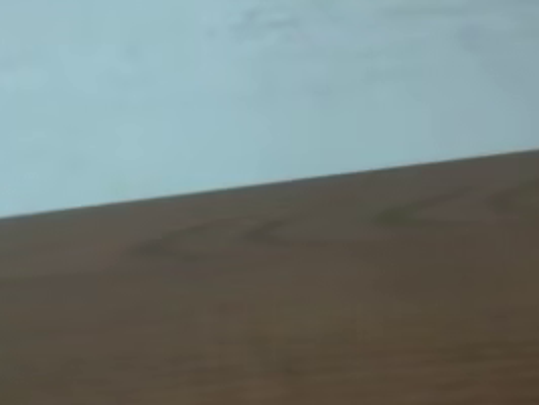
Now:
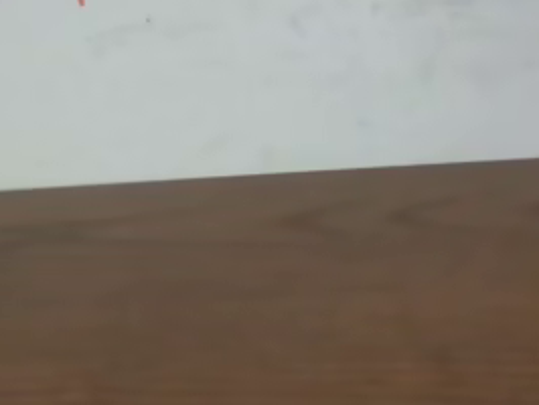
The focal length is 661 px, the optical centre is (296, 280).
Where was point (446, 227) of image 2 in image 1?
[296, 242]
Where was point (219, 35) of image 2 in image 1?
[53, 64]
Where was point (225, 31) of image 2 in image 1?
[59, 60]
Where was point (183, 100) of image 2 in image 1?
[22, 132]
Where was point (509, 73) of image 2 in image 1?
[346, 89]
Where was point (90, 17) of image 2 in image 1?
out of view
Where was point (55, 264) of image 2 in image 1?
out of view
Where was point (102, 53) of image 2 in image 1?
out of view
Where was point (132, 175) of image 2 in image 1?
out of view
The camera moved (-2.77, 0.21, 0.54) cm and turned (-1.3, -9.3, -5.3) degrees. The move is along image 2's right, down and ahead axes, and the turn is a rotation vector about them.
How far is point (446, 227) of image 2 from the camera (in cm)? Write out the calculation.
In image 1: (296, 242)
Lens distortion: small
With the camera's turn undone = (296, 242) rotated by (1.3, 9.3, 5.3) degrees = (408, 231)
Shift in x = 408 − 446 = -38 px
Pixels from centre = 408 − 296 = 112 px
Depth = (focal length × move right − pixels from centre × move ahead) ÷ shift = (661 × (-2.77) − 112 × 0.54) ÷ (-38) = (-1830.97 − 60.48) ÷ (-38) = -1891.45 ÷ (-38) = 49.8 cm
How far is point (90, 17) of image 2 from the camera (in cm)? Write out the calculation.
In image 1: out of view, so can't triangulate
Depth ≈ 55.1 cm
